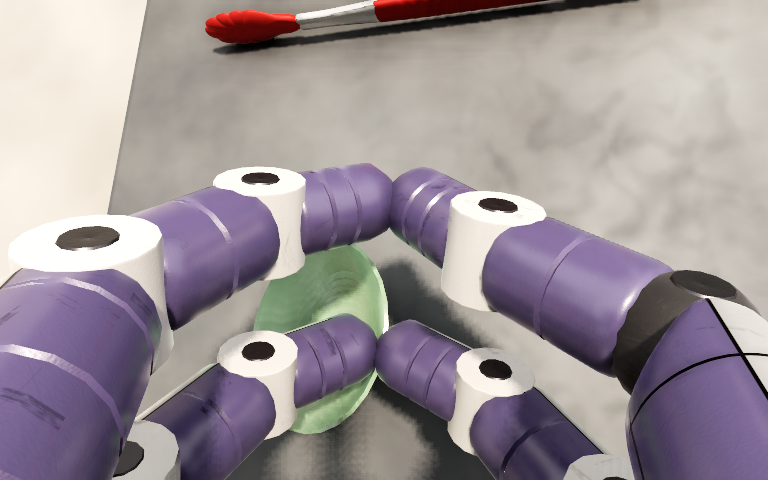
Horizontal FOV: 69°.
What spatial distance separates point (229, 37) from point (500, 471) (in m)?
0.273

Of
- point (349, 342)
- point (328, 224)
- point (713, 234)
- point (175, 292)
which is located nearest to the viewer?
point (175, 292)

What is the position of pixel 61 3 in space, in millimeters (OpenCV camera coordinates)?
(-764, -560, 1333)

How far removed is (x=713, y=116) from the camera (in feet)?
0.883

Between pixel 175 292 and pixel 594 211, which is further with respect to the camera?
pixel 594 211

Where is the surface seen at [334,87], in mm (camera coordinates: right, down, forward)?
(-28, -86, 316)

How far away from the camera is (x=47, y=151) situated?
1258mm

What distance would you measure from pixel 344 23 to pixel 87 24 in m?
1.255

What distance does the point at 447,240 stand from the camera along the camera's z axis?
0.507ft

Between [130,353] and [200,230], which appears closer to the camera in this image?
[130,353]

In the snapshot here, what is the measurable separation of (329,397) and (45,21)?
146.9 cm

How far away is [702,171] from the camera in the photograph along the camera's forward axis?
265mm

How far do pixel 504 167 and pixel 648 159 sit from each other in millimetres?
68

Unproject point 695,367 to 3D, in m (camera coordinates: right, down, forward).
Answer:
(0.049, 0.020, 0.089)

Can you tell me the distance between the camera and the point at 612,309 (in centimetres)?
11.7

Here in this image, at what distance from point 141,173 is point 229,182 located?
0.675ft

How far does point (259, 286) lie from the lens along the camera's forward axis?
303 millimetres

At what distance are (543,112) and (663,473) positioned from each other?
0.769 feet

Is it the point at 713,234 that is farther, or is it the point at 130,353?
the point at 713,234

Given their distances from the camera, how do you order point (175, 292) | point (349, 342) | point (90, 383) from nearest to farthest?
point (90, 383), point (175, 292), point (349, 342)

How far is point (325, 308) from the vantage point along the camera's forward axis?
0.838 feet

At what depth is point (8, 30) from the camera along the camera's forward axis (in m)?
1.353

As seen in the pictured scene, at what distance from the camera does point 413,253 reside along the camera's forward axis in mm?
288
